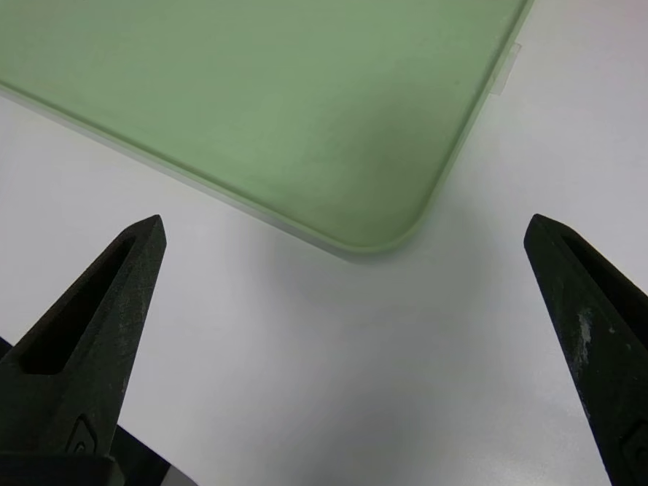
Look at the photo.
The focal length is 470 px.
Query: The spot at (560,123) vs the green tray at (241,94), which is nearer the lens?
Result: spot at (560,123)
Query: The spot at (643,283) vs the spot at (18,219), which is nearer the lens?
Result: spot at (643,283)
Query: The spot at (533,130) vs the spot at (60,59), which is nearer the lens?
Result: spot at (533,130)
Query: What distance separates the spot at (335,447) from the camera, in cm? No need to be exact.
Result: 23
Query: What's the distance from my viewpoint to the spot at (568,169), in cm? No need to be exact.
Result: 24
